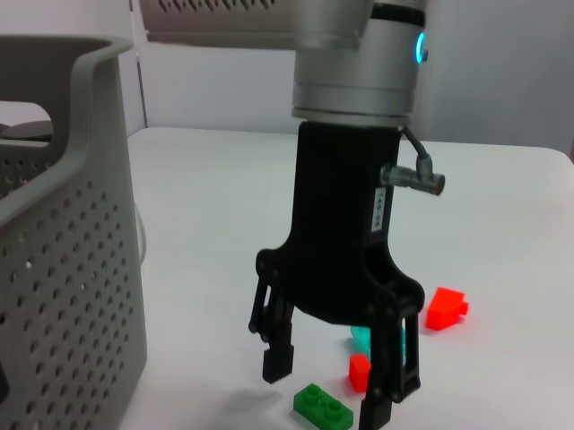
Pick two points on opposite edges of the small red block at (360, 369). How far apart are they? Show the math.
Physical span ≈ 2.1 cm
Edges: (360, 354), (360, 391)
Span in pixels = 391 - 354 = 37 px
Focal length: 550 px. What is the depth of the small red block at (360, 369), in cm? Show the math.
Depth = focal length × physical span / span in pixels = 550 × 2.1 / 37 = 31.2 cm
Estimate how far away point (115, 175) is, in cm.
26.2
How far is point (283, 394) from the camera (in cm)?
32.0
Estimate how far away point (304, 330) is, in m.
0.373
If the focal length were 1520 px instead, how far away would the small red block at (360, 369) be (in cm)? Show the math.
Depth = focal length × physical span / span in pixels = 1520 × 2.1 / 37 = 86.3 cm
